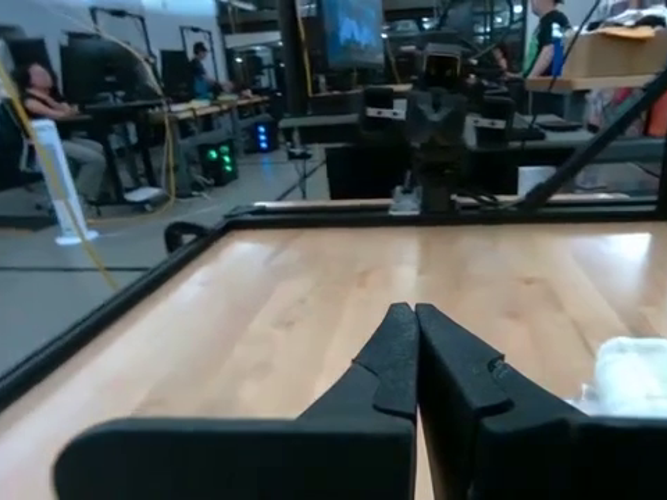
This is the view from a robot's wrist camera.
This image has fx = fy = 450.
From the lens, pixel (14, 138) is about 4.1 m away.
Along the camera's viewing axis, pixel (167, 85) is 4.2 m out.
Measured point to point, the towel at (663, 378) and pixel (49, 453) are 0.4 m apart.
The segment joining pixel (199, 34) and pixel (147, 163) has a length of 1.4 m.
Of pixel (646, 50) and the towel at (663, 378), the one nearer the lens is the towel at (663, 378).
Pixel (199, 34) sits 4.5 m from the camera.
